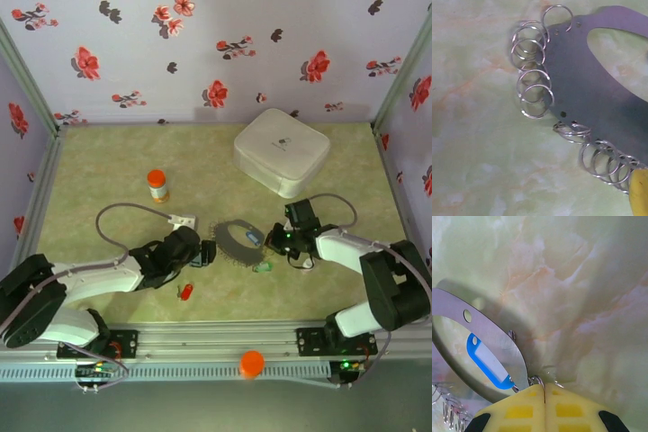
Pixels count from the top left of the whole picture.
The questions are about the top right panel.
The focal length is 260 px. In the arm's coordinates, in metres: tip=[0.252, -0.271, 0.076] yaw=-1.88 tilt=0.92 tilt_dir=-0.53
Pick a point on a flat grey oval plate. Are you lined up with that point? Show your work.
Flat grey oval plate: pixel (589, 92)
Spot straight below the gripper: (497, 173)
Error right in the image ≈ 0.062 m
Error up in the image ≈ 0.056 m
Image right, in the arm's axes = (cos(yaw), sin(yaw)) = (cos(-1.88), sin(-1.88)) = (-0.304, -0.953)
Image up, in the arm's axes = (-sin(yaw), cos(yaw)) = (0.953, -0.304)
Move = error right * image right + error up * image up = 0.062 * (-0.304, -0.953) + 0.056 * (0.953, -0.304) = (0.035, -0.076) m
Target = tip + move = (0.252, -0.271) + (0.035, -0.076) = (0.287, -0.347) m
Distance to move = sqrt(0.035^2 + (-0.076)^2) = 0.084 m
Lined up (within 0.02 m)? 0.084 >= 0.02, so no
